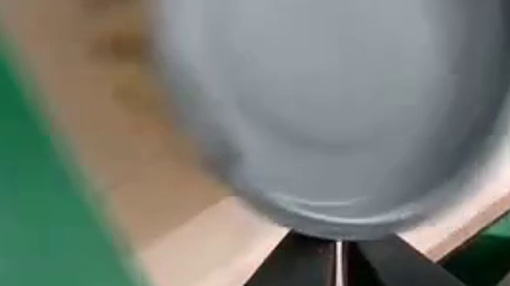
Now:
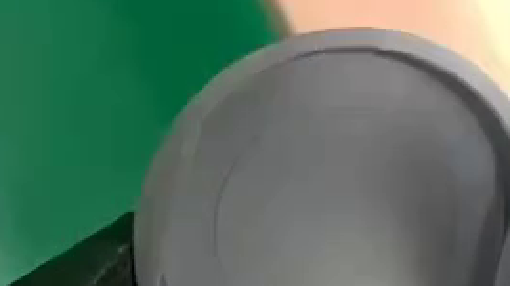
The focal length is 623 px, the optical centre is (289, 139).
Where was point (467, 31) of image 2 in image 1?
hidden
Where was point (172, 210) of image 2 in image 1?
moved
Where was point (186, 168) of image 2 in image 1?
moved
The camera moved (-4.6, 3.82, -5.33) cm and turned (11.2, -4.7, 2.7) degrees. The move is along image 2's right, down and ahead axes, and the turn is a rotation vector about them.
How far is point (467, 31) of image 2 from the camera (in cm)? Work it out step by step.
Same point in image 1: hidden, so can't triangulate
Depth ~ 20.8 cm
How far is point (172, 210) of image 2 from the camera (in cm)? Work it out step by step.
Same point in image 1: it moved, so can't triangulate
Depth ~ 9.9 cm
